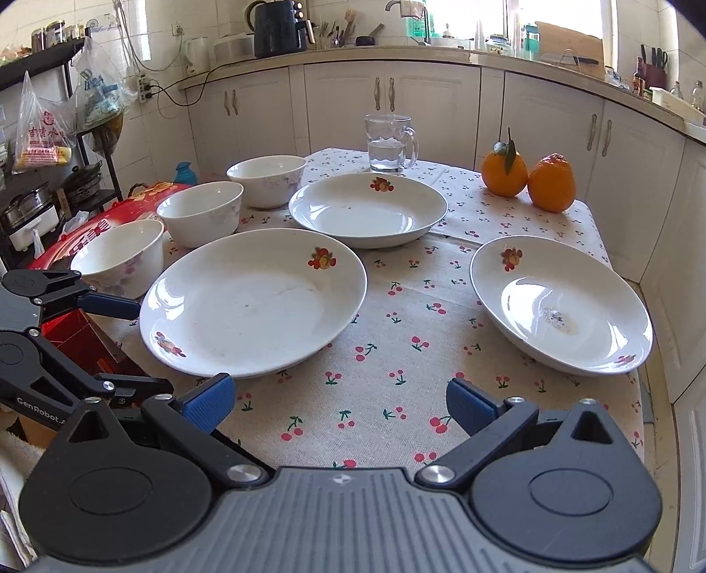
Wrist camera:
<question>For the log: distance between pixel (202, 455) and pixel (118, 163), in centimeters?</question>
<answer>185.3 cm</answer>
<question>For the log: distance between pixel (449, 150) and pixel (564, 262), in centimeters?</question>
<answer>101.9 cm</answer>
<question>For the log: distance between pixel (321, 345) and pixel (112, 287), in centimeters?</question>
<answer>21.1 cm</answer>
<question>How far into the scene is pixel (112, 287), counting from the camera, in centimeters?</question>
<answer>25.0 cm</answer>
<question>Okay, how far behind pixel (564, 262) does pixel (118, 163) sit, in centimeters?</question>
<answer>103.5 cm</answer>
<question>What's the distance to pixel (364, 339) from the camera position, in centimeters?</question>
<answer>24.2 cm</answer>
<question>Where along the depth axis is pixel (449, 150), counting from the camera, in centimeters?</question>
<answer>111.8 cm</answer>
